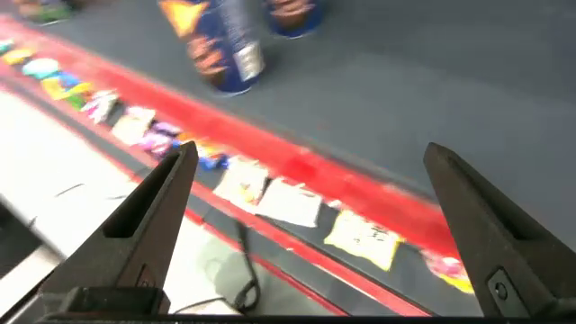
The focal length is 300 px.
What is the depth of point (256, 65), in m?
0.302
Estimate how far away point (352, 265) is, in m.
0.605
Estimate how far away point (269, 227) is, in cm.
68.1
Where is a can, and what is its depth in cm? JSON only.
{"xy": [292, 14], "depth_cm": 31.6}
